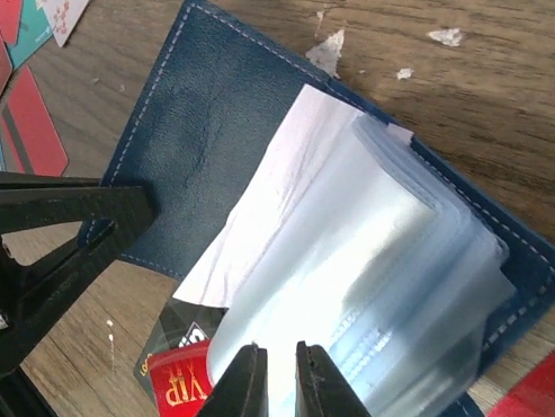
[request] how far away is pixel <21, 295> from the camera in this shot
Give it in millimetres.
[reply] 164 mm
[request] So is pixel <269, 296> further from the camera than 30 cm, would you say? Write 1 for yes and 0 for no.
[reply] 0
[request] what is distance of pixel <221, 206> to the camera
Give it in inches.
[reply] 6.6 in
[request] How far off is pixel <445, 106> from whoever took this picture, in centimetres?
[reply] 13.6 cm
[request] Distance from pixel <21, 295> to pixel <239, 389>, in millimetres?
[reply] 130 mm
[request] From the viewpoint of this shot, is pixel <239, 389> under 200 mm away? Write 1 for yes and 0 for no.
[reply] 1
